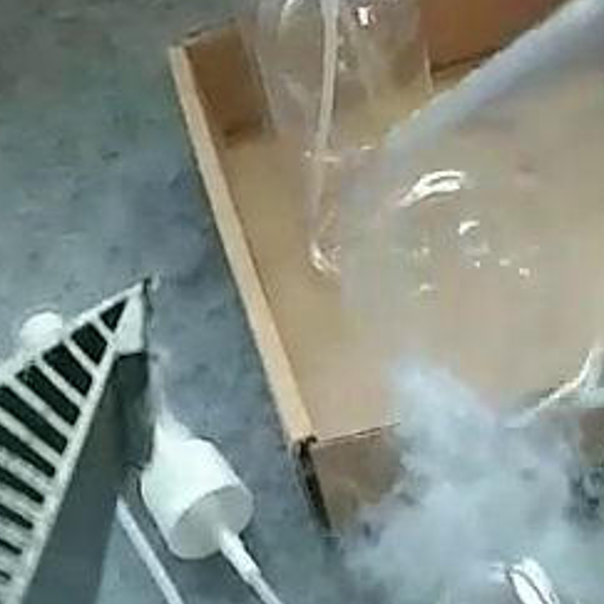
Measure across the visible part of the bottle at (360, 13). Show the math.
Actual size: about 3.7 cm
Opposite edges: (256, 34), (417, 2)
Size in pixels = sqrt((417 - 256)^2 + (34 - 2)^2) = 164 px
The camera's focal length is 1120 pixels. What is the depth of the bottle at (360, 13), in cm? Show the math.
Distance = focal length * actual size / size in pixels = 1120 * 3.7 / 164 = 25.3 cm
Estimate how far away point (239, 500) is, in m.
0.255
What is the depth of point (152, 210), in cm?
34.9
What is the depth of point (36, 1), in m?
0.448
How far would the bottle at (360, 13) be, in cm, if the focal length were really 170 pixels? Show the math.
Distance = focal length * actual size / size in pixels = 170 * 3.7 / 164 = 3.8 cm
